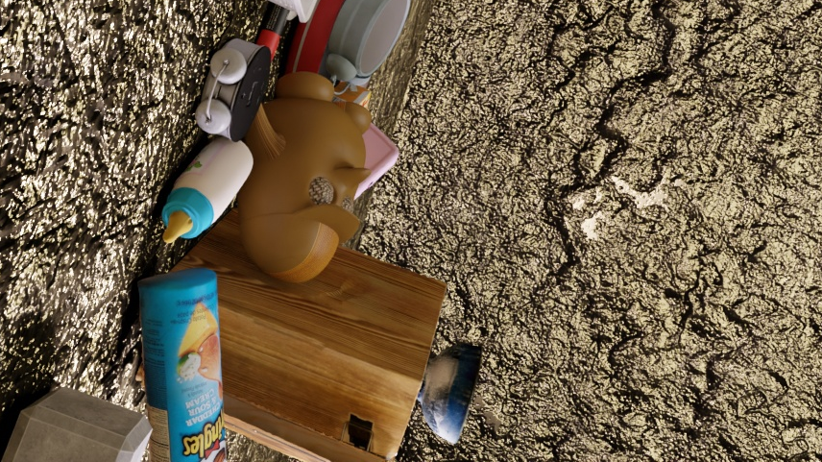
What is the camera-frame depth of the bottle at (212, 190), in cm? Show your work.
Opposite edges: (244, 142), (163, 239)
True size across the view ≈ 11.5 cm
Size in the image = √((244 - 163)² + (239 - 142)²) = 126 px
Focal length ≈ 880 px
Depth = focal length · true size / size in the image = 880 · 11.5 / 126 = 80.3 cm
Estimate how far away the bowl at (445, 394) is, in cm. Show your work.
Opposite edges: (468, 343), (441, 438)
True size across the view ≈ 11.4 cm
Size in the image = √((468 - 441)² + (438 - 343)²) = 99 px
Depth = focal length · true size / size in the image = 880 · 11.4 / 99 = 101.3 cm
